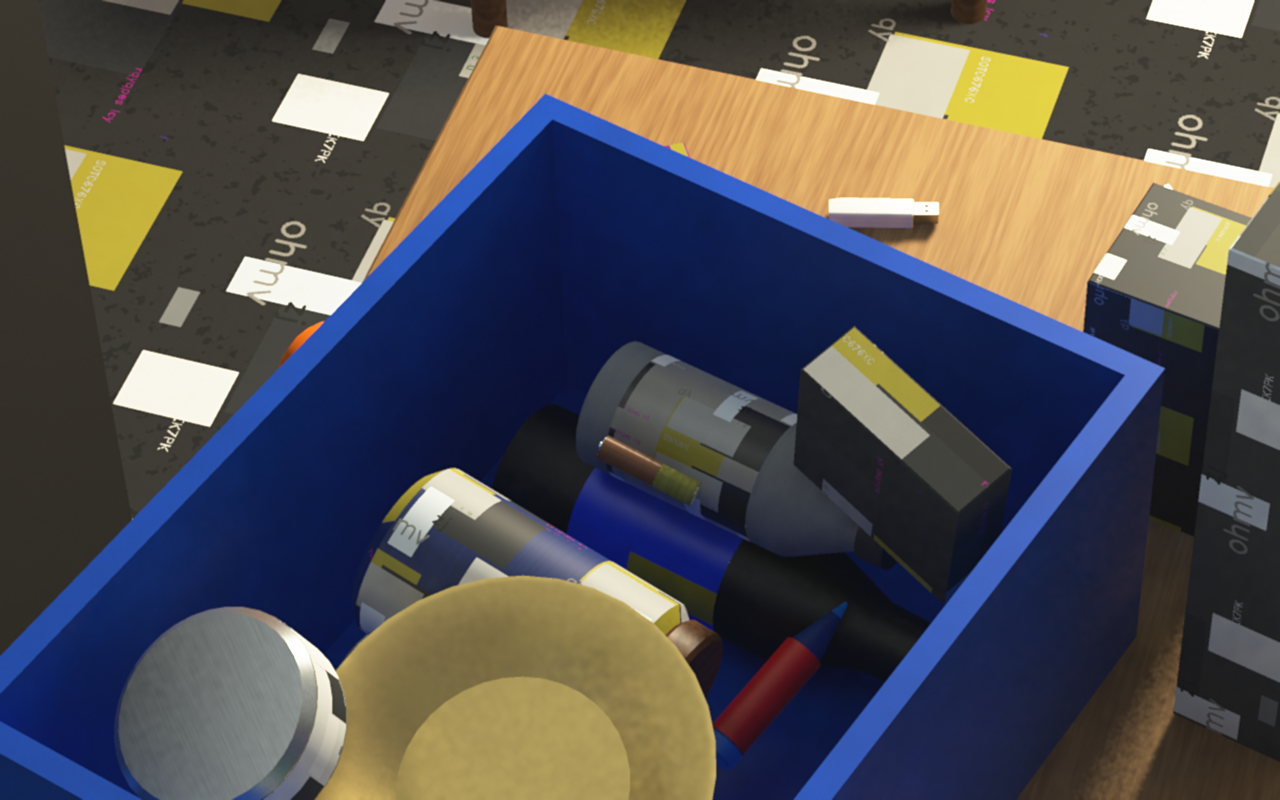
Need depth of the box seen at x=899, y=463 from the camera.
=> The box seen at x=899, y=463 sits about 5.1 feet away.
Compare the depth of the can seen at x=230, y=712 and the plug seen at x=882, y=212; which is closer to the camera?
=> The nearer one is the can.
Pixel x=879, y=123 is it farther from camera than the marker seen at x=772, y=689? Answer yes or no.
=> yes
